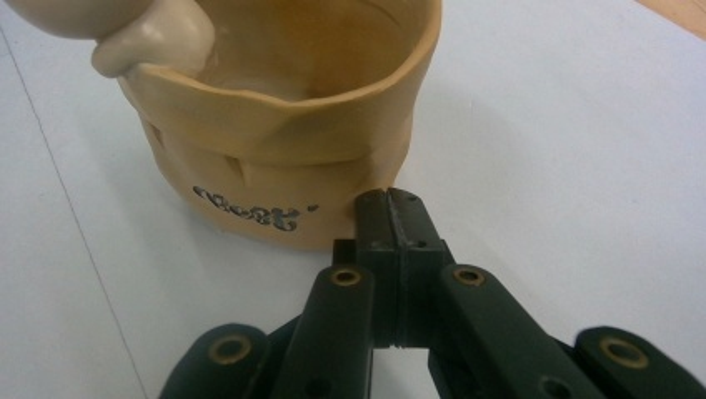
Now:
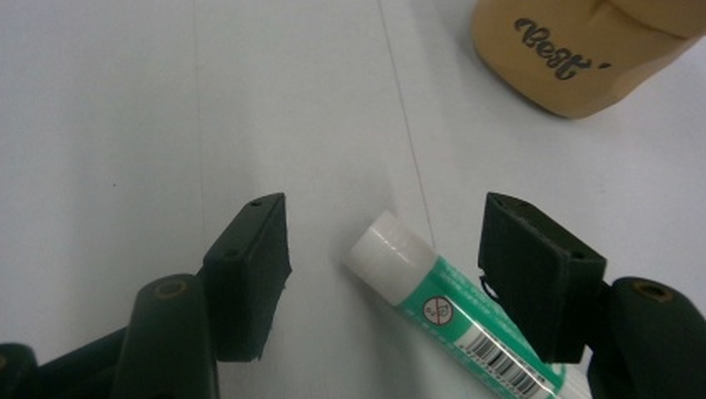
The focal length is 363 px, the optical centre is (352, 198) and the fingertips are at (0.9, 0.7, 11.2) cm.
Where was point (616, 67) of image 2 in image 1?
[327, 205]
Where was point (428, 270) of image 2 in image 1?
out of view
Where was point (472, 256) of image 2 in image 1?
out of view
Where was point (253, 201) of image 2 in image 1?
out of view
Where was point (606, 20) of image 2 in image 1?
[260, 173]
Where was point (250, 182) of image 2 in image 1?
out of view
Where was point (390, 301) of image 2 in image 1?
out of view
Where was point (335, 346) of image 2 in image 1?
out of view
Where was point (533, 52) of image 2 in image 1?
[235, 215]
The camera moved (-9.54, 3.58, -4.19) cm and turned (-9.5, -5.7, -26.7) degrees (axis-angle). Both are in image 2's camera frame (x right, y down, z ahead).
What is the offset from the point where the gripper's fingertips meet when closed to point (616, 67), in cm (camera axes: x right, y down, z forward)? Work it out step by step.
Same point in image 1: (327, 205)
Lens distortion: small
With the camera's turn undone = (327, 205) rotated by (9.5, 5.7, 26.7) degrees = (375, 143)
Disparity in x = 375 - 616 = -241 px
Pixels from centre = 375 - 352 = 23 px
Depth = (focal length · move right - pixels from centre · move ahead) / disparity = (363 · (-9.54) - 23 · (-4.19)) / (-241) = (-3463.02 - (-96.37)) / (-241) = -3366.65 / (-241) = 14.0 cm
Right of the camera = (x - centre x) · depth / focal length = (616 - 352) · 14.0 / 363 = 10.2 cm
Down from the camera = (y - centre y) · depth / focal length = (67 - 198) · 14.0 / 363 = -5.1 cm
Offset = (right, down, depth) - fingertips = (10.2, -5.1, 14.0) - (0.9, 0.7, 11.2) = (9.3, -5.8, 2.8) cm
Is that point where the fingertips would close? no
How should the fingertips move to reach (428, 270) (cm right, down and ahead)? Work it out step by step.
Same point in image 1: out of view, so can't triangulate
Estimated depth ≈ 12.2 cm
Right of the camera = (x - centre x) · depth / focal length = (428 - 352) · 12.2 / 363 = 2.6 cm
Down from the camera = (y - centre y) · depth / focal length = (270 - 198) · 12.2 / 363 = 2.4 cm
Offset = (right, down, depth) - fingertips = (2.6, 2.4, 12.2) - (0.9, 0.7, 11.2) = (1.7, 1.7, 1.0) cm
Is that point where the fingertips would close? no
